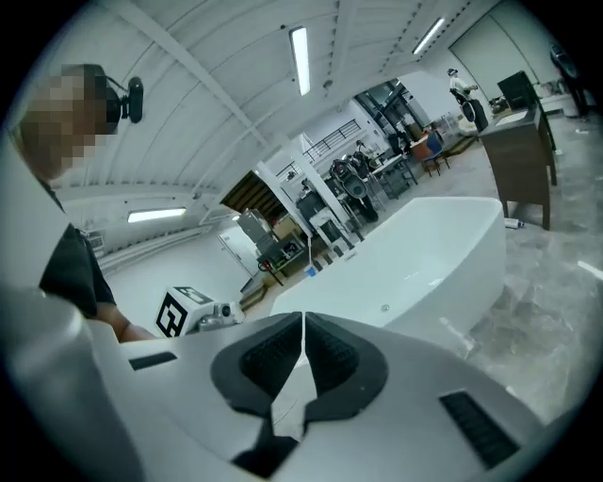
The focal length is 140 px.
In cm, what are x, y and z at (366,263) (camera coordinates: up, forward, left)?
(-13.2, 87.1, -40.1)

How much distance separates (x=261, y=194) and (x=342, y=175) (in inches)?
102.96

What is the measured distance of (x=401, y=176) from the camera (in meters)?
2.872

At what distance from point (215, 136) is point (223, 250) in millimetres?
3554

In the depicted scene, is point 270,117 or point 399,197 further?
point 399,197

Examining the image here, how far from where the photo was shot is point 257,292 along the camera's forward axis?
336.8 cm

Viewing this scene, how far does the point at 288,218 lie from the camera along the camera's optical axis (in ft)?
10.698

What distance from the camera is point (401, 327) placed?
396 millimetres

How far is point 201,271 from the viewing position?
323.0 centimetres

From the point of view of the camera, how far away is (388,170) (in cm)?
286.5

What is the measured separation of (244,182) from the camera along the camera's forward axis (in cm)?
362.9

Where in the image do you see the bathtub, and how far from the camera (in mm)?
(415, 264), 686 mm

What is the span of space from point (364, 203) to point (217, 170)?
3140mm

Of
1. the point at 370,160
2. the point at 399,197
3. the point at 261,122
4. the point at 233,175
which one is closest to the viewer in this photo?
the point at 261,122

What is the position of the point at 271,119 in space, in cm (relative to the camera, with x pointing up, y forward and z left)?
(235.7, 216.7, 61.1)

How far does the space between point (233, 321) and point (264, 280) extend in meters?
3.638

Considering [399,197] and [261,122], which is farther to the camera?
[399,197]

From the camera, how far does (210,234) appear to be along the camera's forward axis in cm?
421.3
